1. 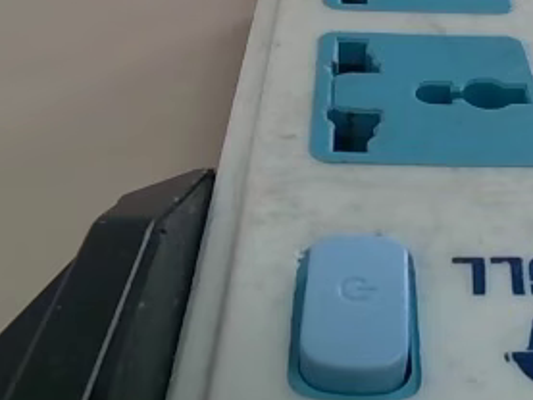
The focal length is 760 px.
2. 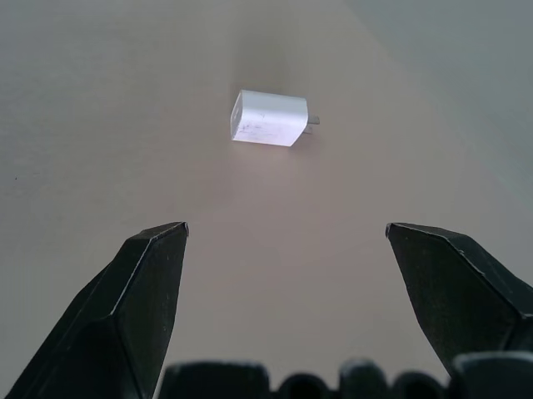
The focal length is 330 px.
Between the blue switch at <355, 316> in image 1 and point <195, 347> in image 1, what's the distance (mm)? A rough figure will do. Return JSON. {"answer_mm": 17}
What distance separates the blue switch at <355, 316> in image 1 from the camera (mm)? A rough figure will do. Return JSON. {"answer_mm": 75}
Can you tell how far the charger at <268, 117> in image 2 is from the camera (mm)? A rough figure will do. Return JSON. {"answer_mm": 224}
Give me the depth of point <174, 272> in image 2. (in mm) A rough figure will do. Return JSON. {"answer_mm": 92}
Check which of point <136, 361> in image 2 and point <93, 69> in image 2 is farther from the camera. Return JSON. {"answer": "point <93, 69> in image 2"}
